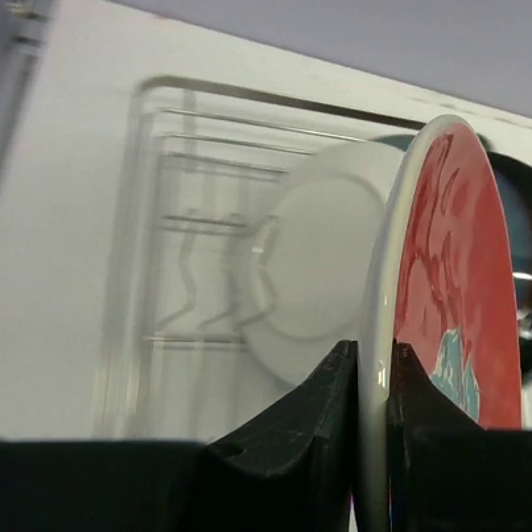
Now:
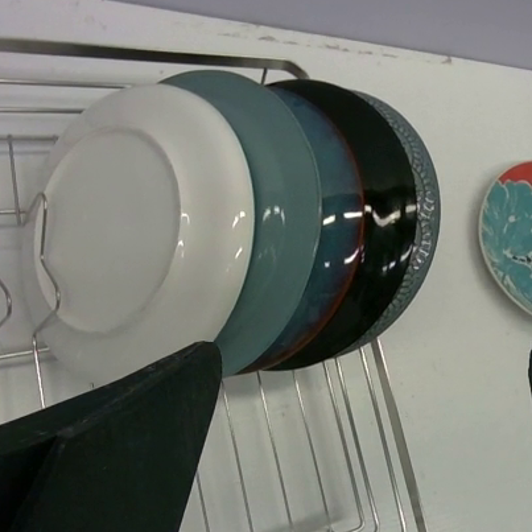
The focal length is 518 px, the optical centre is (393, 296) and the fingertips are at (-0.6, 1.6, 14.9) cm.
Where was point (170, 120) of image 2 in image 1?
[387, 174]
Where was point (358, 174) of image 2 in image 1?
out of view
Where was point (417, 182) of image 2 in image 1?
out of view
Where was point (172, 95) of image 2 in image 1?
[390, 153]
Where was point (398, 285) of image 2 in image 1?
out of view
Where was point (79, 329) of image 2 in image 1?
[281, 331]
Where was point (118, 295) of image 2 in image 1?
[322, 310]
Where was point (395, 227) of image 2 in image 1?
out of view
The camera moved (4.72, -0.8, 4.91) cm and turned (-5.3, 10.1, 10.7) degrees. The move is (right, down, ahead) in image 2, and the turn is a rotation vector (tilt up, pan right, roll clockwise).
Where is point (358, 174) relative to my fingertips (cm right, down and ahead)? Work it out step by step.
Same point in image 1: out of view, so can't triangulate
Estimated depth ≈ 32.8 cm
Right of the camera = (x - centre x) × depth / focal length = (358 - 393) × 32.8 / 518 = -2.2 cm
Down from the camera = (y - centre y) × depth / focal length = (174 - 296) × 32.8 / 518 = -7.7 cm
Offset = (right, down, depth) - fingertips = (-2.2, -7.7, 32.8) - (-0.6, 1.6, 14.9) = (-1.6, -9.3, 17.9) cm
Between the fingers? no
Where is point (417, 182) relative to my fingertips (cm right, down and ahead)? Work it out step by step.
Same point in image 1: out of view, so can't triangulate
Estimated depth ≈ 34.1 cm
Right of the camera = (x - centre x) × depth / focal length = (417 - 393) × 34.1 / 518 = 1.6 cm
Down from the camera = (y - centre y) × depth / focal length = (182 - 296) × 34.1 / 518 = -7.5 cm
Offset = (right, down, depth) - fingertips = (1.6, -7.5, 34.1) - (-0.6, 1.6, 14.9) = (2.2, -9.1, 19.2) cm
Between the fingers? no
